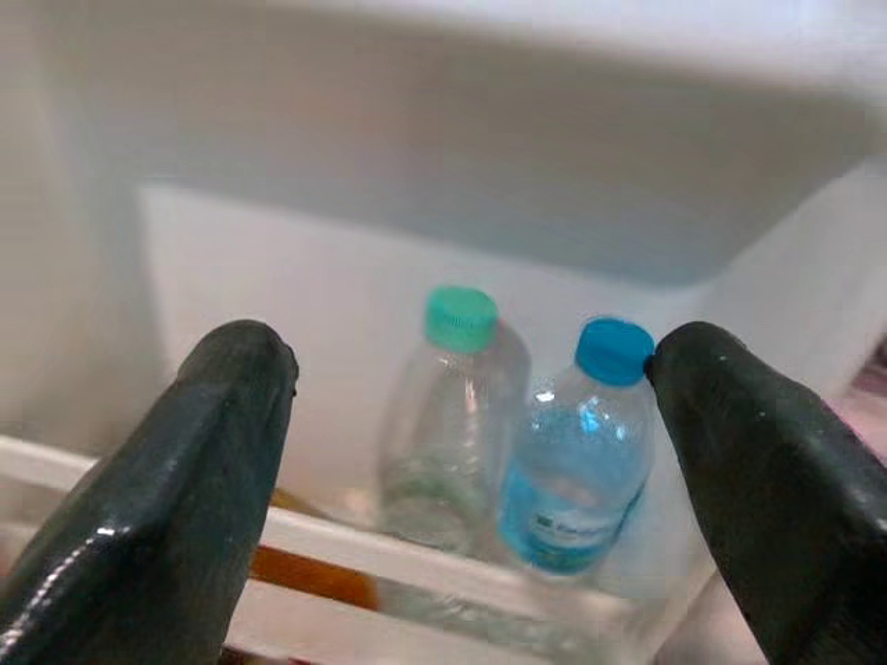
1. For my lab report, what is the width of the green cap? A rough figure will do. Say it as you would aloud.
three centimetres
2. How far away does the green cap sit from the point where this was shot? A rough figure will do. Say it as you would aloud.
twenty-four centimetres
